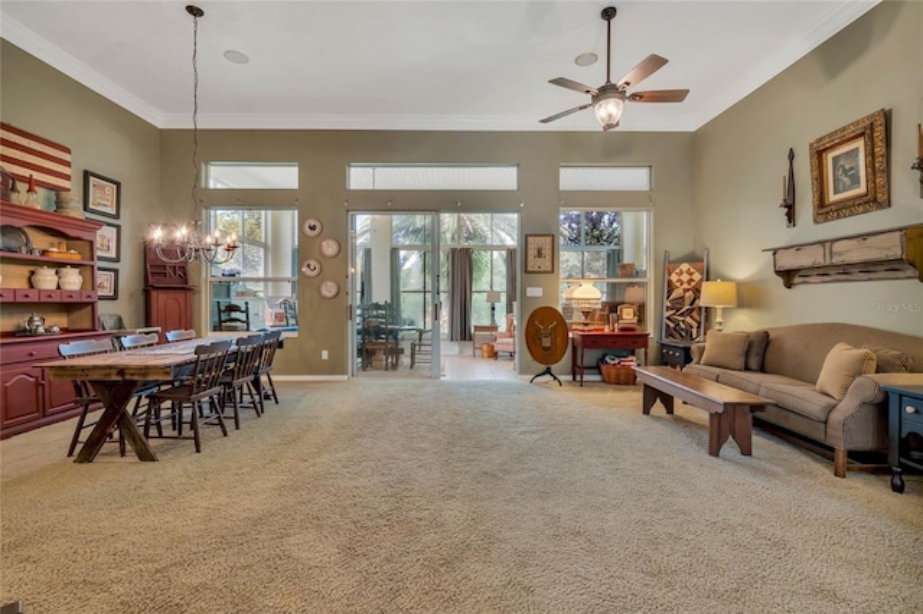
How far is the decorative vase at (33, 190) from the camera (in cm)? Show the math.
Edge pixels: (30, 175), (33, 208)
Real size ≈ 30.9 cm
Apparent size = √((33 - 30)² + (208 - 175)²) = 33 px
Focal length ≈ 400 px
Depth = focal length × real size / apparent size = 400 × 30.9 / 33 = 374.5 cm
